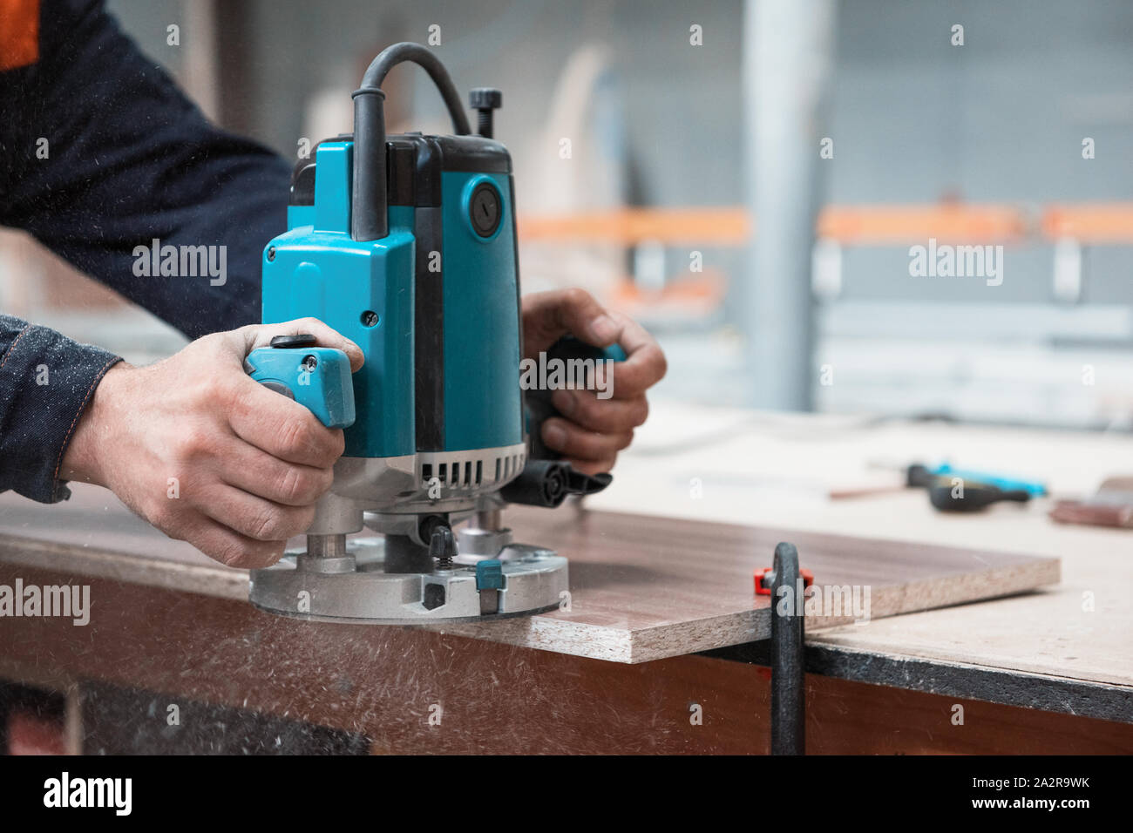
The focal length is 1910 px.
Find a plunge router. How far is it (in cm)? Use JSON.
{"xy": [418, 374], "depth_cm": 100.0}
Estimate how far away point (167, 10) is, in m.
1.131
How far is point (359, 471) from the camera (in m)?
0.979
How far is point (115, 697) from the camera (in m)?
1.097
